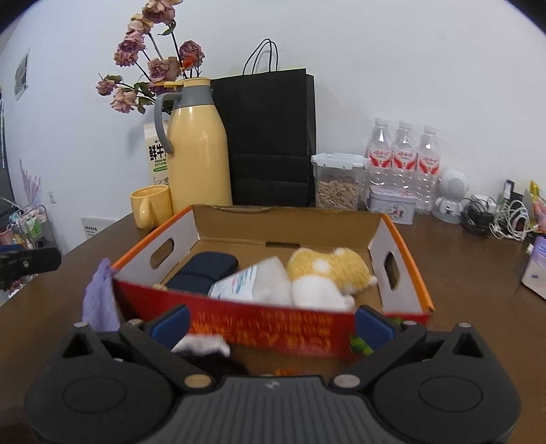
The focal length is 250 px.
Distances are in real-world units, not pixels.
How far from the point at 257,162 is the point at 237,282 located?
40.9 centimetres

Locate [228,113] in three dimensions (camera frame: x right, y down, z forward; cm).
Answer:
(-11.3, -32.6, 55.5)

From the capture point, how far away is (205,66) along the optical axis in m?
0.595

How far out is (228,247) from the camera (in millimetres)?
435

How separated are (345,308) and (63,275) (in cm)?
48.8

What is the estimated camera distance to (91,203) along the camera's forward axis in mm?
1030

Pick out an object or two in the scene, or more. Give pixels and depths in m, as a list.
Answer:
- white packet [252,283]: 0.237 m
- dark pouch [204,269]: 0.327 m
- yellow plush toy [327,269]: 0.273 m

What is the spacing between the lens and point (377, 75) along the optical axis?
0.487 metres

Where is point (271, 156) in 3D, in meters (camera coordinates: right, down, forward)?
(-0.007, -0.209, 0.564)

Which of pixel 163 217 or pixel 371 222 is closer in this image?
pixel 371 222

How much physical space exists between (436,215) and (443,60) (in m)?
0.420

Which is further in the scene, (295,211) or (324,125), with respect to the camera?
(324,125)

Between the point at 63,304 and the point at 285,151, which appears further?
the point at 285,151

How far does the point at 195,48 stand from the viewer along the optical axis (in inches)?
16.55

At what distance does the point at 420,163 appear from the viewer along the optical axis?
513mm

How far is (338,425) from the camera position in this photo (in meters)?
0.041

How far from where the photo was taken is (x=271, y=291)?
22.1 cm

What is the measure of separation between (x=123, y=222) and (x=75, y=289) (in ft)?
0.910
